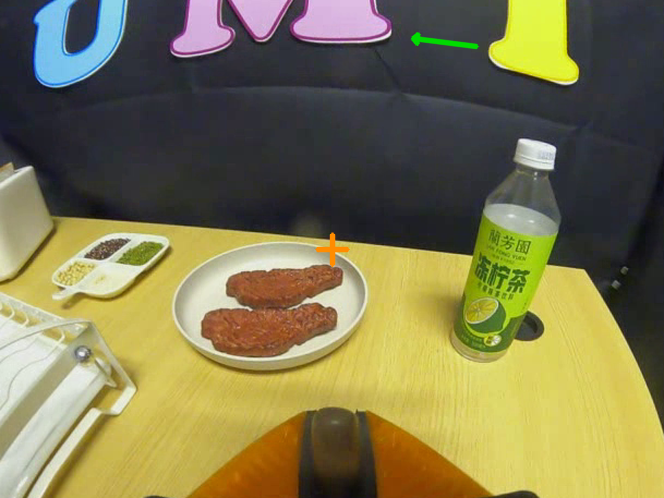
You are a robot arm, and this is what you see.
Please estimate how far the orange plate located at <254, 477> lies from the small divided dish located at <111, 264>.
17.3 in

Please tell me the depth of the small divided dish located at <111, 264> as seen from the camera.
16.5 in

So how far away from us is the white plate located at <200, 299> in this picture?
14.3 in

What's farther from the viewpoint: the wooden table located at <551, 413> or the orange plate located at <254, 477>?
The wooden table

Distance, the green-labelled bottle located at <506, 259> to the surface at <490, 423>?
5.7 in

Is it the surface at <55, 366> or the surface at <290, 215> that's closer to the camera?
The surface at <55, 366>

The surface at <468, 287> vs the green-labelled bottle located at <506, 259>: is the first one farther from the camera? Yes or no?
Yes

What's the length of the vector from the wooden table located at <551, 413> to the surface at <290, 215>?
19.3 in

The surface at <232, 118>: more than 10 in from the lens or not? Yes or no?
Yes

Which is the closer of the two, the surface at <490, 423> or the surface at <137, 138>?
The surface at <490, 423>

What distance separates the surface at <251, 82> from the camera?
18.9 in

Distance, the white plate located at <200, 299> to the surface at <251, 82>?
14.7 in

